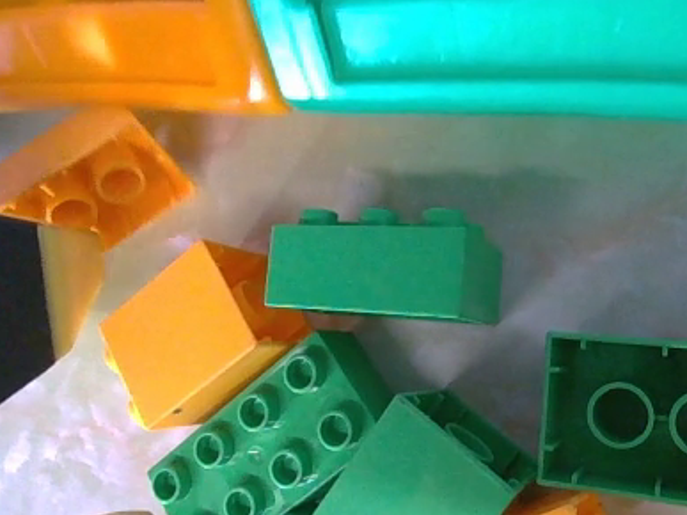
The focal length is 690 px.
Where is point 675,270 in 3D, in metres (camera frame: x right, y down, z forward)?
(0.076, 0.003, 0.152)

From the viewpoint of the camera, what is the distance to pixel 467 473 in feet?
0.447

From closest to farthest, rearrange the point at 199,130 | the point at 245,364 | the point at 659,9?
1. the point at 659,9
2. the point at 245,364
3. the point at 199,130

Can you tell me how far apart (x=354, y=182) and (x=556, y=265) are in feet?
0.200

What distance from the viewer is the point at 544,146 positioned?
17.0 centimetres

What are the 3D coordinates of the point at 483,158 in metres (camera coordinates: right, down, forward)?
(0.036, -0.025, 0.177)

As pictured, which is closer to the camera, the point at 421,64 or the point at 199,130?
the point at 421,64

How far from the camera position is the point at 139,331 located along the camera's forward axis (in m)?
0.180

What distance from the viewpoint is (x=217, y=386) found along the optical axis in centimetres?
17.2

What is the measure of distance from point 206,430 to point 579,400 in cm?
9.1

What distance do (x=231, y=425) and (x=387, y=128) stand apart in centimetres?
8.8

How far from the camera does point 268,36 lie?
159 mm

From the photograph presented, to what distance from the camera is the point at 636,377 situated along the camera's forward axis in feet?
0.449

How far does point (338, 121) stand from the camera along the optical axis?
0.651 ft

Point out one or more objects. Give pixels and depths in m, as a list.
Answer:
- green bin (560,38): 0.134 m
- green brick (382,270): 0.151 m

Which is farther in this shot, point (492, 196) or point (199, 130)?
point (199, 130)

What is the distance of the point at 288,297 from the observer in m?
0.160

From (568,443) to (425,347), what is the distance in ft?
0.158
